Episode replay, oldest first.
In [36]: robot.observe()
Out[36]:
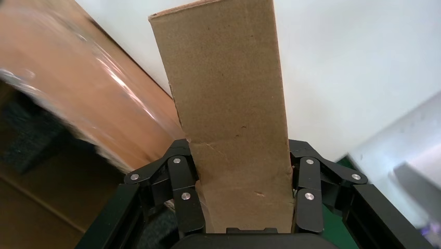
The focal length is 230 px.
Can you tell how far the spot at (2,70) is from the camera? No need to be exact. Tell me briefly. 178 mm.
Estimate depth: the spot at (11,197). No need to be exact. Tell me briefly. The spot at (11,197) sits about 363 mm away.
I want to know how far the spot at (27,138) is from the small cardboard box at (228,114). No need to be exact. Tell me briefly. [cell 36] Somewhere around 375 mm.
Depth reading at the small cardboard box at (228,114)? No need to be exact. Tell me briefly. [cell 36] The small cardboard box at (228,114) sits about 115 mm away.
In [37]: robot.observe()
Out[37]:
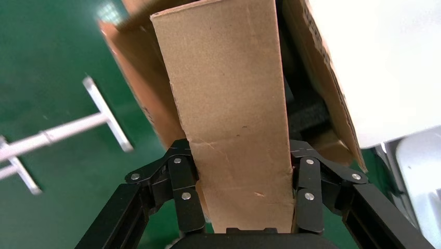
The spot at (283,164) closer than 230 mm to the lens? Yes
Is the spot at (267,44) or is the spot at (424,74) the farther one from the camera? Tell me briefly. The spot at (424,74) is the farther one.
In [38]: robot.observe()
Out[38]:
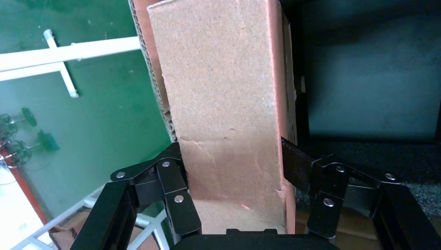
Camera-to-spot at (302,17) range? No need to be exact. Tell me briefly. Estimated at 289 mm.
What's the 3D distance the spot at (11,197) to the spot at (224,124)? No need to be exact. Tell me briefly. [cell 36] I'd say 436 mm.
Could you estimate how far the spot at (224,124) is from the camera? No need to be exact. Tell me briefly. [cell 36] 118 mm or so.
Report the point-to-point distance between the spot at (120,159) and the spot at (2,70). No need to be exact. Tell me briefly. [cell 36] ~113 mm
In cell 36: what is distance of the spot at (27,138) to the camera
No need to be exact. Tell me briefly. It's roughly 341 mm from the lens.
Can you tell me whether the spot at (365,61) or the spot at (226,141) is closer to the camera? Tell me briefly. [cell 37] Going with the spot at (226,141).
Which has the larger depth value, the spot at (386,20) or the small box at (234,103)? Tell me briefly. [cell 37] The spot at (386,20), it's more distant.
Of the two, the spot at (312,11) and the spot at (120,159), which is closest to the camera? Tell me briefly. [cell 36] The spot at (120,159), by the look of it.
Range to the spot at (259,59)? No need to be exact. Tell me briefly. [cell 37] Somewhere near 104 mm.
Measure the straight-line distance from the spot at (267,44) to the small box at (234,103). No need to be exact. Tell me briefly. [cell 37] roughly 32 mm
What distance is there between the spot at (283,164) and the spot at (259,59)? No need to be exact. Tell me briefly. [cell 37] 57 mm
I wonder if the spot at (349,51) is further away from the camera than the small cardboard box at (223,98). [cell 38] Yes
